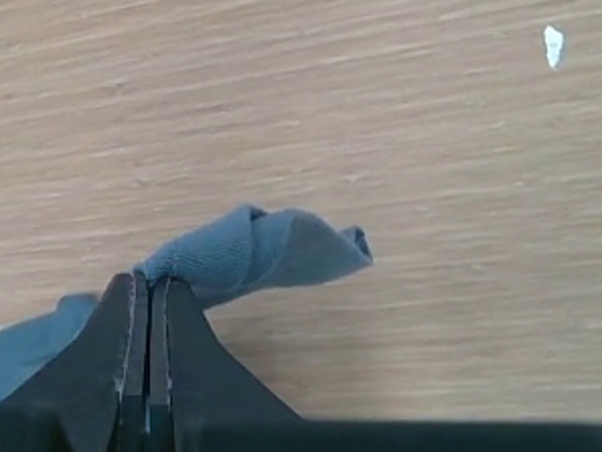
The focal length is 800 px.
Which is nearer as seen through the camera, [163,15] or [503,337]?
[503,337]

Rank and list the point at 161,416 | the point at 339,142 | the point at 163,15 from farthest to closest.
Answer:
the point at 163,15, the point at 339,142, the point at 161,416

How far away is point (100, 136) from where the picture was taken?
60.4 cm

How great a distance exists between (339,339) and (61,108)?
292mm

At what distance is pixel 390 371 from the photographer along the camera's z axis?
19.89 inches

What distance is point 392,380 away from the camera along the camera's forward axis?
1.653 feet

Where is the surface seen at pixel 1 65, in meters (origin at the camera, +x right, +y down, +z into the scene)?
(-0.258, -0.139, 0.651)

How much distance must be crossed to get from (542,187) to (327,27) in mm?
186

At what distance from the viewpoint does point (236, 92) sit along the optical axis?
0.584m

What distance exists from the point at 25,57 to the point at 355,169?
1.003 feet

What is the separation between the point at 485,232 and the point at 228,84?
0.212 m

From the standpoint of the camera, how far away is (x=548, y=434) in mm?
37

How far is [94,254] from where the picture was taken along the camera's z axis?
578 millimetres

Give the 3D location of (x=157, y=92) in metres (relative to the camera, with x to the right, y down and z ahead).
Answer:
(-0.111, -0.103, 0.602)

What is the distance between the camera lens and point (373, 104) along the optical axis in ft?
1.819

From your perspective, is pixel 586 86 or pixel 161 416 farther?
pixel 586 86

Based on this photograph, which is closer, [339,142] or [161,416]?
[161,416]

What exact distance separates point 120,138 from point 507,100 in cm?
27.7

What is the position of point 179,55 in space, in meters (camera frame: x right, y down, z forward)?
(-0.095, -0.132, 0.606)

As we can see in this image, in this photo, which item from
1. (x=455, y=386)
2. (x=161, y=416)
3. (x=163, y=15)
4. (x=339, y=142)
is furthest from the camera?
(x=163, y=15)

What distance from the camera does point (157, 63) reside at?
609 millimetres

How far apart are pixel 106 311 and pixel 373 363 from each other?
1.330ft

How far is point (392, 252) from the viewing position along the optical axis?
52.4 centimetres
